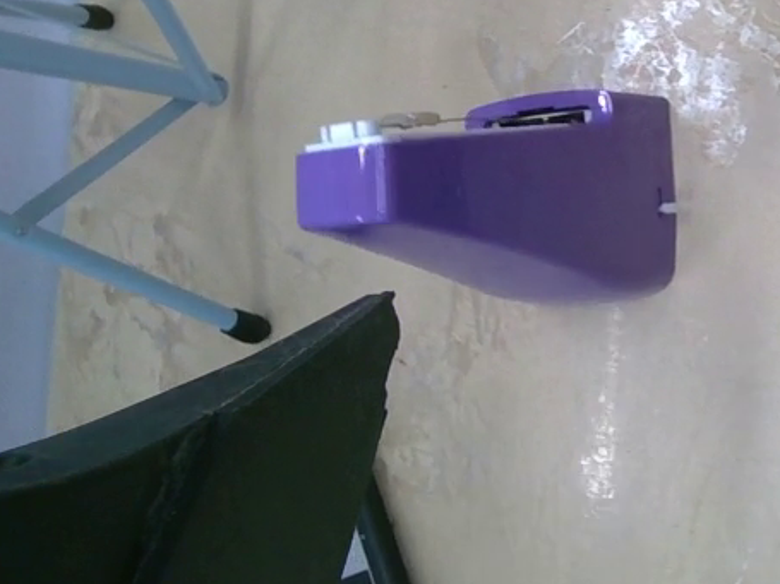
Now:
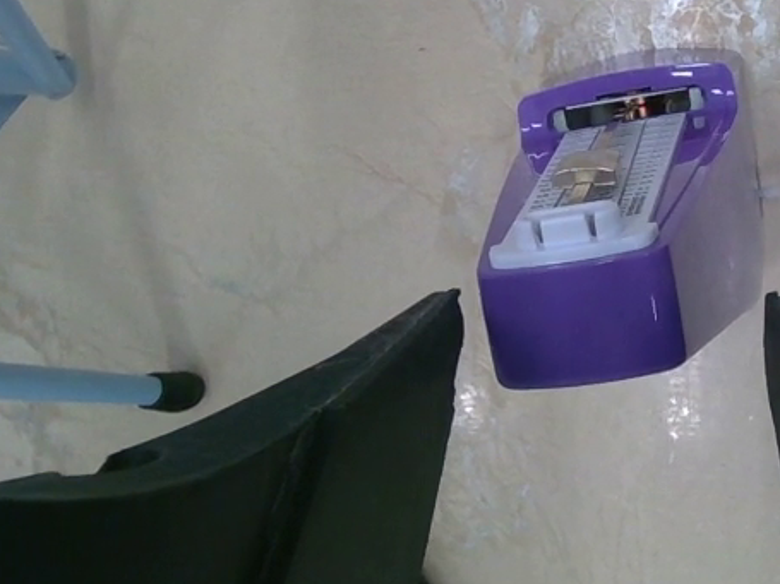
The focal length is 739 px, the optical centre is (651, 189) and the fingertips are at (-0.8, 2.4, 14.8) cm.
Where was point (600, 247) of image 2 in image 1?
[356, 141]
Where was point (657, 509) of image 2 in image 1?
[573, 483]
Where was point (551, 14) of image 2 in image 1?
[534, 63]
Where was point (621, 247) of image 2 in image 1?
[367, 141]
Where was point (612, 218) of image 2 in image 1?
[373, 126]
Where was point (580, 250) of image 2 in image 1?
[346, 143]
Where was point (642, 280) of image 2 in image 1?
[379, 162]
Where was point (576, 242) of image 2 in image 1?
[347, 139]
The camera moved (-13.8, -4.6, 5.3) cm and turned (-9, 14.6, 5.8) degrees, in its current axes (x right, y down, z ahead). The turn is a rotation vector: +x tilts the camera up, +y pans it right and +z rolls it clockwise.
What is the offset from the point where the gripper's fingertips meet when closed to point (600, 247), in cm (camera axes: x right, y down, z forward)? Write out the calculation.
Same point in image 1: (356, 141)
Lens distortion: small
Corrected for the turn = (356, 141) rotated by (9, -14.6, -5.8) degrees = (86, 51)
Shift in x = 86 − 600 = -514 px
Pixels from centre = 86 − 651 = -565 px
Depth = (focal length × move right − pixels from centre × move ahead) / shift = (739 × (-13.8) − (-565) × 5.3) / (-514) = (-10198.2 − (-2994.5)) / (-514) = -7203.7 / (-514) = 14.0 cm
Right of the camera = (x − centre x) × depth / focal length = (600 − 651) × 14.0 / 739 = -1.0 cm
Down from the camera = (y − centre y) × depth / focal length = (247 − 189) × 14.0 / 739 = 1.1 cm
Offset = (right, down, depth) − fingertips = (-1.0, 1.1, 14.0) − (-0.8, 2.4, 14.8) = (-0.2, -1.3, -0.8) cm
Would closing now pinch that exact spot? maybe
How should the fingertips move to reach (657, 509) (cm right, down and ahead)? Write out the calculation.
Same point in image 1: (573, 483)
Lens distortion: small
Corrected for the turn = (573, 483) rotated by (9, -14.6, -5.8) degrees = (407, 383)
Shift in x = 407 − 657 = -250 px
Pixels from centre = 407 − 651 = -244 px
Depth = (focal length × move right − pixels from centre × move ahead) / shift = (739 × (-13.8) − (-244) × 5.3) / (-250) = (-10198.2 − (-1293.2)) / (-250) = -8905 / (-250) = 35.6 cm
Right of the camera = (x − centre x) × depth / focal length = (657 − 651) × 35.6 / 739 = 0.3 cm
Down from the camera = (y − centre y) × depth / focal length = (509 − 189) × 35.6 / 739 = 15.4 cm
Offset = (right, down, depth) − fingertips = (0.3, 15.4, 35.6) − (-0.8, 2.4, 14.8) = (1.1, 13.0, 20.8) cm
Would closing now pinch that exact spot? no
